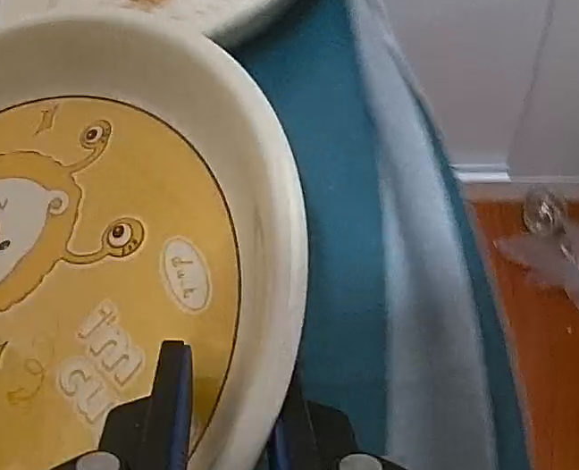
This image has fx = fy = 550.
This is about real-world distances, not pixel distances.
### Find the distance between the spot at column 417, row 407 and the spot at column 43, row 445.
around 4.1 inches

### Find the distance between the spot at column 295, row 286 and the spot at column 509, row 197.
around 35.1 inches

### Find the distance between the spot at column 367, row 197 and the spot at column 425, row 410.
around 2.9 inches

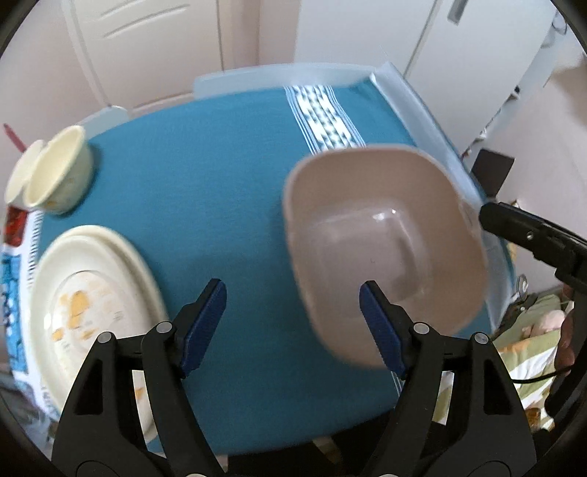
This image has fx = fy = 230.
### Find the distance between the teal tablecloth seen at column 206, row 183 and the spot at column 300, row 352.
around 8.3 inches

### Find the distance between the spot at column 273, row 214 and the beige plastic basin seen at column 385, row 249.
around 4.8 inches

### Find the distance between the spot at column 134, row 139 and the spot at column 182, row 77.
around 37.8 inches

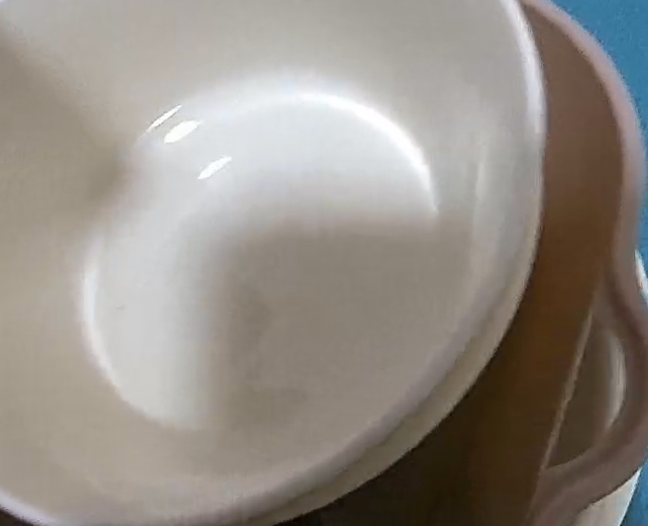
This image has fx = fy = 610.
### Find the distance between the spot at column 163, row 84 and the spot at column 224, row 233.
around 1.6 inches

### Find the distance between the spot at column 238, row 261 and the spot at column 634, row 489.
around 5.0 inches

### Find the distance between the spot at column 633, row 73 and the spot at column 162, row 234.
around 6.8 inches

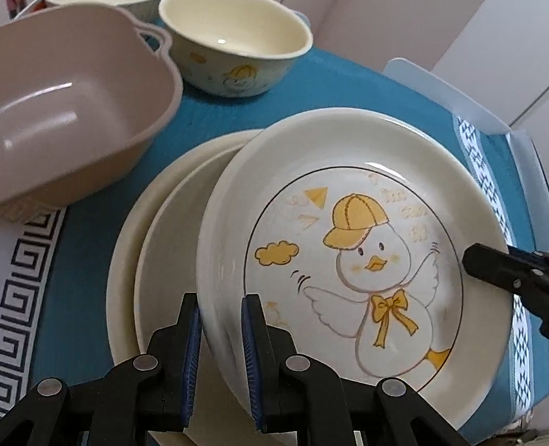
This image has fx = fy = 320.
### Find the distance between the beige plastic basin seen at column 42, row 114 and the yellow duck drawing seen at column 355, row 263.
around 9.7 inches

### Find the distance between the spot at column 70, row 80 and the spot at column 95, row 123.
around 2.1 inches

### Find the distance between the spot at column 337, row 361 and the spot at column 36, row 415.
around 5.5 inches

